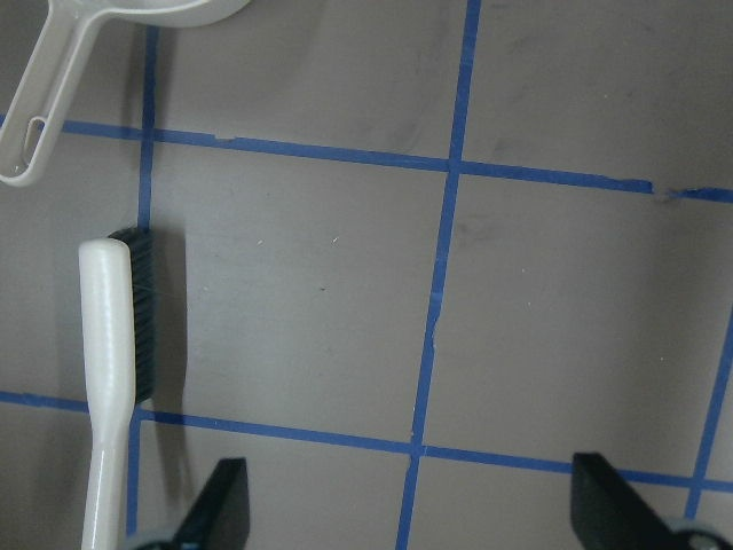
Q: What horizontal-and-vertical displacement aligns the gripper with the brush handle seen at (108, 317) in mm? Positive means right and up.
A: (-207, +3)
Q: Would moving the gripper 520mm in its pointing direction leave it still before the brush handle seen at (108, 317)?
A: no
